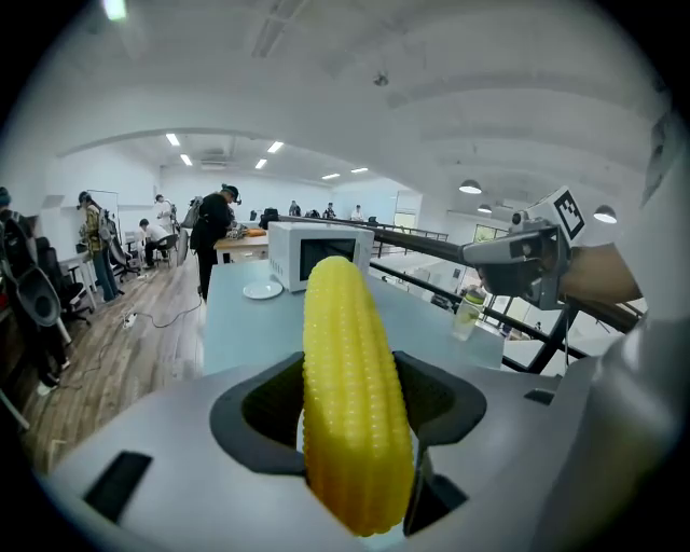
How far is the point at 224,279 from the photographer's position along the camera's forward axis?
0.66 meters

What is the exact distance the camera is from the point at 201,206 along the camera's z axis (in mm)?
1324

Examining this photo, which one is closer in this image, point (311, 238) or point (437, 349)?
point (437, 349)

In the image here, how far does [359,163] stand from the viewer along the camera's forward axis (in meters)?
2.85

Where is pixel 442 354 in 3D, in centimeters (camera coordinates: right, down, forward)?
(26.7, 21.8, 38.4)

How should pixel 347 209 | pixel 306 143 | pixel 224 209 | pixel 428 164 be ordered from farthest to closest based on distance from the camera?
pixel 347 209, pixel 428 164, pixel 306 143, pixel 224 209

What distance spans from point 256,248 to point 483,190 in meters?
7.45

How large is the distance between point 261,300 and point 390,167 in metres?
4.06

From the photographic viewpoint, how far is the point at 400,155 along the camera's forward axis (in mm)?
3337

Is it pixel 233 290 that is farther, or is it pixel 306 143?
pixel 306 143

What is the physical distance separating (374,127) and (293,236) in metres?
3.65

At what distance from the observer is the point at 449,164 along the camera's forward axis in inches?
160.35

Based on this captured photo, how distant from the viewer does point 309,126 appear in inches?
78.49

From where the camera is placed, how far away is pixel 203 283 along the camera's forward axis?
1.66 meters

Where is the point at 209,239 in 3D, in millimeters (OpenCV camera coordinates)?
(-1448, -376, 1430)

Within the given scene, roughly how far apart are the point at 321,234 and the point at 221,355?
0.49m

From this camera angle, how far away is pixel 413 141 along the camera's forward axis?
3361 mm

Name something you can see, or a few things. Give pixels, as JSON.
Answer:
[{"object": "corn cob", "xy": [350, 399]}, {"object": "clear bottle", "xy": [466, 314]}]
